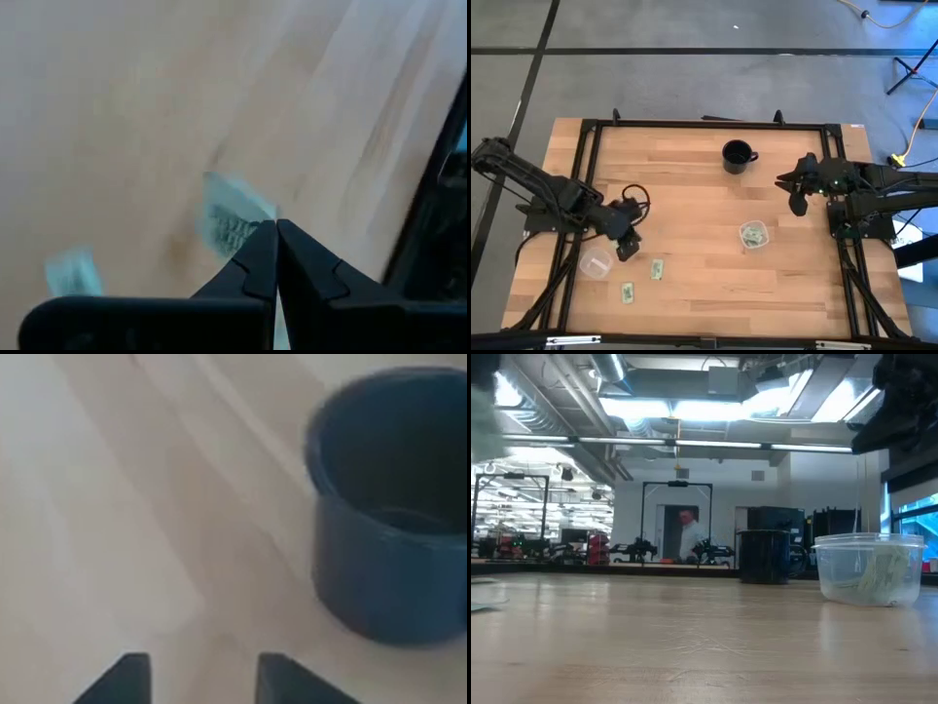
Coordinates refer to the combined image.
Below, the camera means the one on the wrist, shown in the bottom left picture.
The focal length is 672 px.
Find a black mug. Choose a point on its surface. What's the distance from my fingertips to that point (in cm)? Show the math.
Where the fingertips would meet: pixel (210, 696), depth ≈ 10.9 cm
Black mug: pixel (443, 499), depth ≈ 33.7 cm
Forward = object depth - fingertip depth = 33.7 - 10.9 = 22.8 cm
Right of the fingertips ≈ 14.0 cm
Down from the fingertips ≈ -6.0 cm
Total distance = sqrt(forward^2 + right^2 + down^2) = sqrt(22.8^2 + 14.0^2 + (-6.0)^2) = 27.4 cm
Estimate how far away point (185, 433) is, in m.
0.425
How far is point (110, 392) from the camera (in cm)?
45.8
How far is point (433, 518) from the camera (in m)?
0.348
